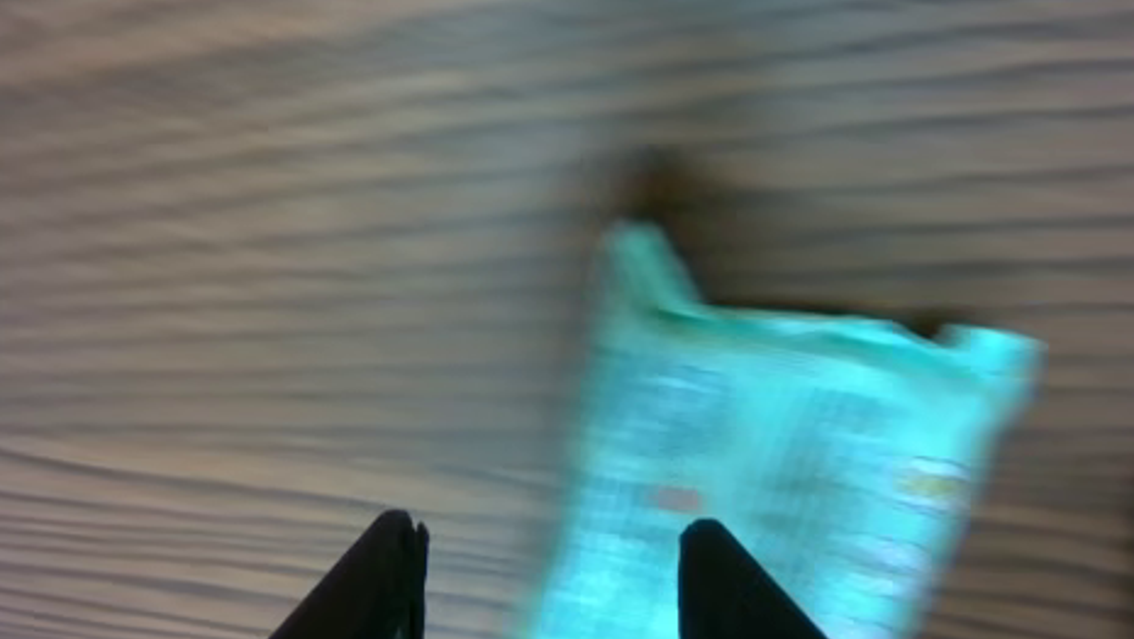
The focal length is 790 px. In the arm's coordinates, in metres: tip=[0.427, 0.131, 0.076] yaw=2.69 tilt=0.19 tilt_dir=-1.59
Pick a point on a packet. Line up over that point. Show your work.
Packet: at (788, 425)
Where the gripper would land: (600, 376)
Gap right in the picture: about 0.036 m
Gap up in the picture: about -0.007 m
Picture right, in the arm's axes = (cos(yaw), sin(yaw)) = (cos(2.69), sin(2.69)) = (-0.900, 0.436)
Picture up, in the arm's axes = (-sin(yaw), cos(yaw)) = (-0.436, -0.900)
Move = gap right * picture right + gap up * picture up = 0.036 * (-0.900, 0.436) + (-0.007) * (-0.436, -0.900) = (-0.029, 0.022) m
New position = tip + move = (0.427, 0.131) + (-0.029, 0.022) = (0.398, 0.153) m
Length of the move = sqrt((-0.029)^2 + 0.022^2) = 0.036 m
Lined up to begin with (within 0.02 m)? 0.036 >= 0.02, so no
